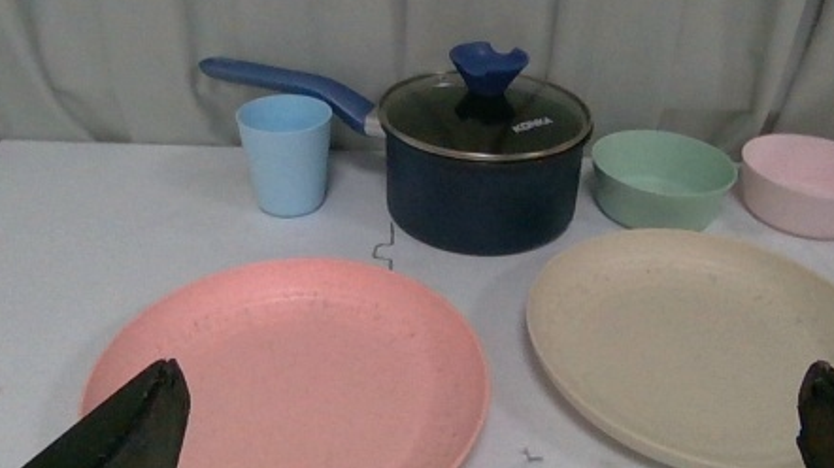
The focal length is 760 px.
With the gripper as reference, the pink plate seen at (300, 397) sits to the left.
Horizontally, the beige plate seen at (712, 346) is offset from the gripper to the right.
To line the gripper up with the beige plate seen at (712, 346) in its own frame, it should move 0.188 m right and 0.251 m down.
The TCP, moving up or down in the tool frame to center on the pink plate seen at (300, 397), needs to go 0.250 m down.
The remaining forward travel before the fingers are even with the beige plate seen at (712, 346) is 0.299 m.
